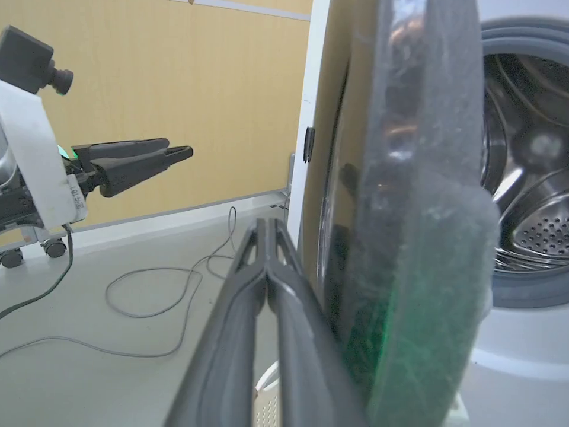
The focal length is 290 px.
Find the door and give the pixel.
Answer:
(418, 196)

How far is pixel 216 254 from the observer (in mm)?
985

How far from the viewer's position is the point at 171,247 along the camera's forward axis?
998 mm

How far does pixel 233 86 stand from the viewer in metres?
1.05

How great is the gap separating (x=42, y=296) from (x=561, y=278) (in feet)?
3.44

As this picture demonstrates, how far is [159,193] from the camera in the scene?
1044 millimetres

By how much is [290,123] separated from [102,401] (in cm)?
114.2

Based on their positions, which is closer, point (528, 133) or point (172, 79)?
point (528, 133)

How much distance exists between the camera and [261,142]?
4.044ft

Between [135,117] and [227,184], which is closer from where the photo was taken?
[135,117]

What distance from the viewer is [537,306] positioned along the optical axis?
35.6 cm

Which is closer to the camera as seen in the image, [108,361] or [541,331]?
[541,331]

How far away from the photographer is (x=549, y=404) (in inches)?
13.91

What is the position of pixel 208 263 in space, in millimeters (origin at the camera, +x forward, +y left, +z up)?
(940, 249, -162)

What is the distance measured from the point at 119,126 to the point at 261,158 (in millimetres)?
573

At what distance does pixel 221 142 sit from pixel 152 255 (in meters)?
0.49

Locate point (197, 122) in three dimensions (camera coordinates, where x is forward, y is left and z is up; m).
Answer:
(1.026, 0.312, 0.326)

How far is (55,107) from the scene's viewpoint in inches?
29.67
